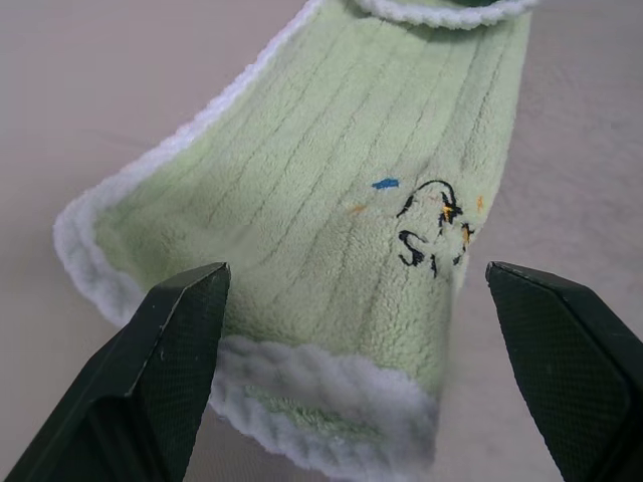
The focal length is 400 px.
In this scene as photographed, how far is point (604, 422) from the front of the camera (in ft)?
0.199

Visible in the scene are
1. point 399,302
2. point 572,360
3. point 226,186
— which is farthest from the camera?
point 226,186

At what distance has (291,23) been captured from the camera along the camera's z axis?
7.52 inches

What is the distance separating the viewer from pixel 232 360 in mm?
91

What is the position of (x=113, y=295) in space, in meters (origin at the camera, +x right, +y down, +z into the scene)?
(-0.054, 0.014, 0.103)

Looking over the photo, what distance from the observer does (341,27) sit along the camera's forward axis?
0.185 metres

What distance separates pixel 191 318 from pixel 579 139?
0.633ft

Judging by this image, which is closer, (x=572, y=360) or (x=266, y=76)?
(x=572, y=360)

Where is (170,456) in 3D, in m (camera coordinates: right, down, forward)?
(-0.025, 0.036, 0.065)

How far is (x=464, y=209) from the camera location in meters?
0.117

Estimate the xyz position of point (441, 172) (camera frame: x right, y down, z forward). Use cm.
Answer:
(4.1, -2.4, 13.5)

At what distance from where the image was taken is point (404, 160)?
142 mm

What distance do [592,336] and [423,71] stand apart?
0.471ft

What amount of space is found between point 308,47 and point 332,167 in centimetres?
7.0

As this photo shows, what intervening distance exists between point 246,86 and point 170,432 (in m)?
0.140

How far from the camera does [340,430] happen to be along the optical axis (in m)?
0.085

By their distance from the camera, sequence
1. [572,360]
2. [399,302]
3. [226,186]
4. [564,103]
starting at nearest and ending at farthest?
[572,360]
[399,302]
[226,186]
[564,103]

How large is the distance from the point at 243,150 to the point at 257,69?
0.046 metres

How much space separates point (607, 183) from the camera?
0.173 meters

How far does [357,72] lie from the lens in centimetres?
17.2

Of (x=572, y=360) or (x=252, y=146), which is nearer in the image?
(x=572, y=360)

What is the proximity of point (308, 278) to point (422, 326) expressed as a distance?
34mm
